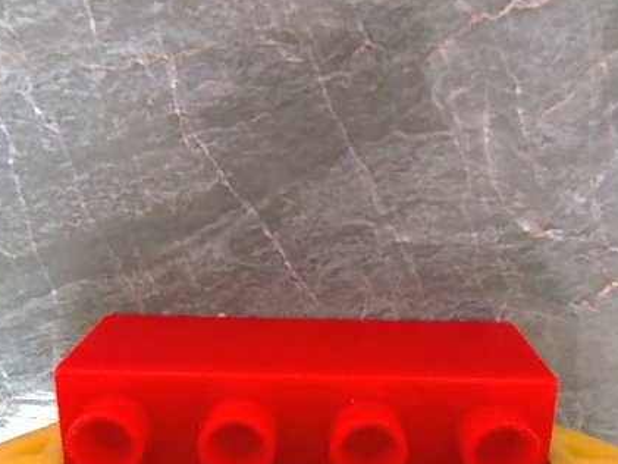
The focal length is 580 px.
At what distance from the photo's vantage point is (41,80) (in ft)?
0.269

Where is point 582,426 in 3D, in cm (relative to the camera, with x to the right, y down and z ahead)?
(4.5, 3.2, 9.3)

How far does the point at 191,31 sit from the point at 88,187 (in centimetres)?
2.7

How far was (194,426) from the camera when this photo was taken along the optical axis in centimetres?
7.2

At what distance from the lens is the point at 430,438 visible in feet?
0.234

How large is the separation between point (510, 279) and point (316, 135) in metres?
0.037

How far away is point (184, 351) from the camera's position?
0.076 meters

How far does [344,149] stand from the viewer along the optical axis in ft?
0.273

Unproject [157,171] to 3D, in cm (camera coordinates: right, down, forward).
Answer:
(-2.2, -0.9, 8.5)

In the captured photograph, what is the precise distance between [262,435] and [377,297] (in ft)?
0.097

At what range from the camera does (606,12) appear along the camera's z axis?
0.078 m

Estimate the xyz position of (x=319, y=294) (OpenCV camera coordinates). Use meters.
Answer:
(0.002, 0.010, 0.089)

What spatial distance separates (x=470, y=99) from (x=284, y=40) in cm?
2.7

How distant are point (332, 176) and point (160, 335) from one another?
0.033 metres

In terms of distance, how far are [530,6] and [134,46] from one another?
0.055m

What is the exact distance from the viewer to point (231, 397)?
0.071 metres

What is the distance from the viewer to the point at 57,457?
7.6 cm

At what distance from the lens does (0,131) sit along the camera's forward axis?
0.275 ft
